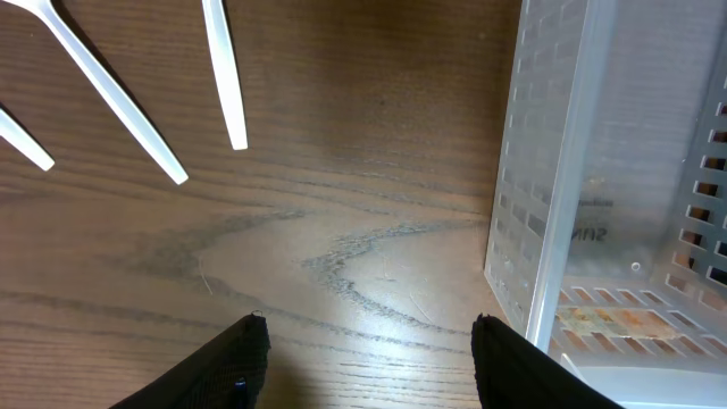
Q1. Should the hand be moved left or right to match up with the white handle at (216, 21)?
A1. left

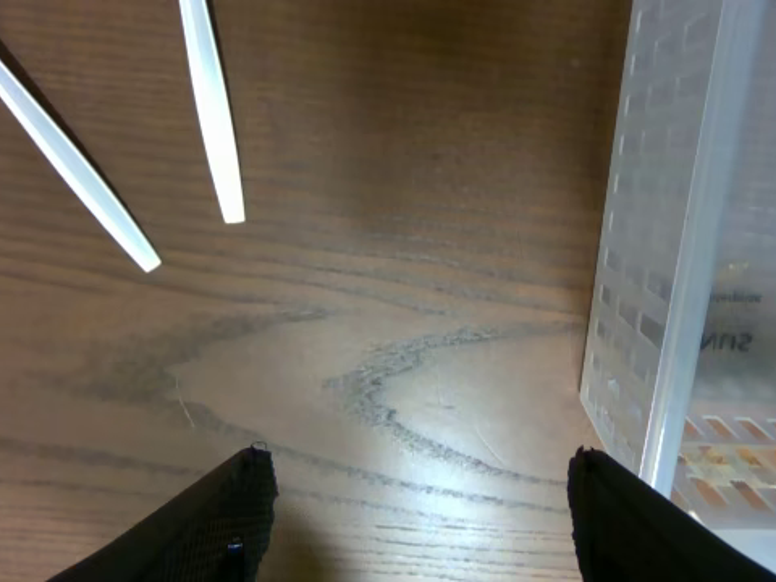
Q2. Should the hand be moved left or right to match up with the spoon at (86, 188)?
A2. left

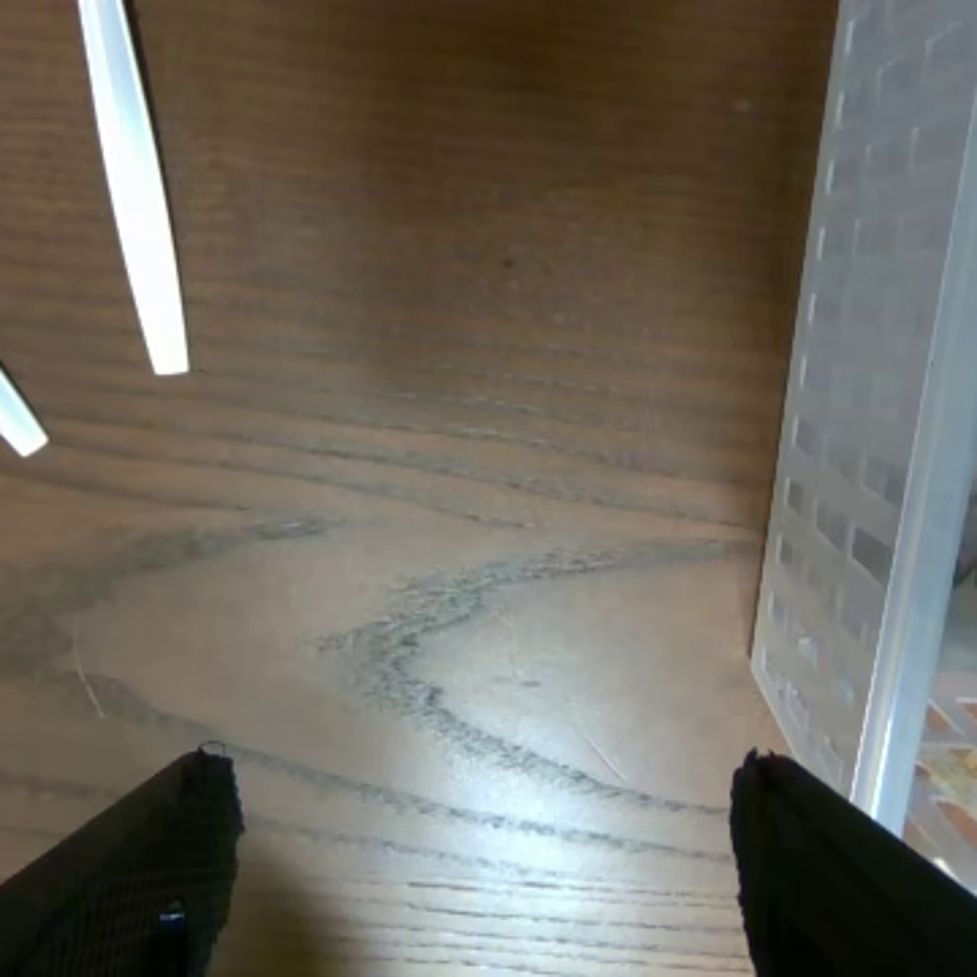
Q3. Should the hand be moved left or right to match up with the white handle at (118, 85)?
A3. left

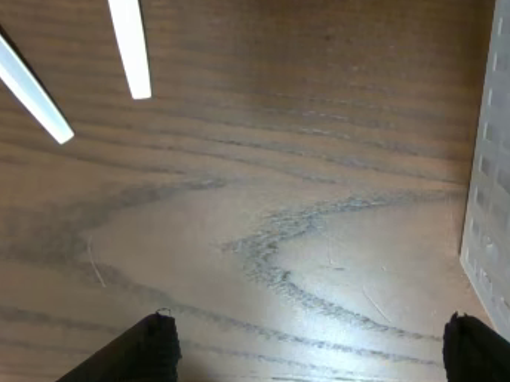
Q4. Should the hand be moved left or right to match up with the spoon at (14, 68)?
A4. left

